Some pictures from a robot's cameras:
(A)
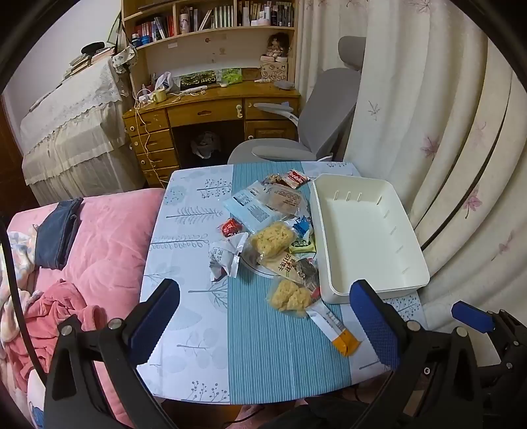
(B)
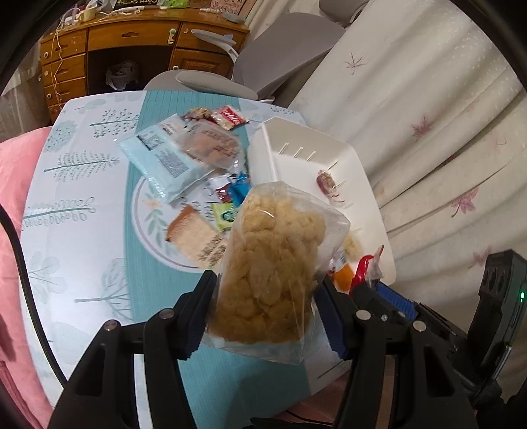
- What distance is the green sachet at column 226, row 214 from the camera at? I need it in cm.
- Approximately 28.7 centimeters
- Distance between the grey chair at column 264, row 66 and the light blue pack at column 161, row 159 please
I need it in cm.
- Approximately 55.5 centimeters
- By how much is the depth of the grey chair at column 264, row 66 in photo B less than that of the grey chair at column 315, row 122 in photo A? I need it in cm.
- 25.3 centimeters
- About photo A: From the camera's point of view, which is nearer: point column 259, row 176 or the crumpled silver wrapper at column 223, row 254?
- The crumpled silver wrapper at column 223, row 254
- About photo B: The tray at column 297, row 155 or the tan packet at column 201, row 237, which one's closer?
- The tan packet
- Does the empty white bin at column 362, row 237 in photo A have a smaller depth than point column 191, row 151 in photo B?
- Nope
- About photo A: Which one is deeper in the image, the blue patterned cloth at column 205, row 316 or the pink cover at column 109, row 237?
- The pink cover
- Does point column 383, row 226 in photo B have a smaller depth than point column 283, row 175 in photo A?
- Yep
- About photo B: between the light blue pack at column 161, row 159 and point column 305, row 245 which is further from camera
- The light blue pack at column 161, row 159
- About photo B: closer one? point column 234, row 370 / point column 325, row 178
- Point column 234, row 370
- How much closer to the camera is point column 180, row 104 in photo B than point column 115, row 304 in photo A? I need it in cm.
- 11.2 centimeters
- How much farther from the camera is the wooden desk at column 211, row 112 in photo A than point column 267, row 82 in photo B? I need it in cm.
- 55.8 centimeters
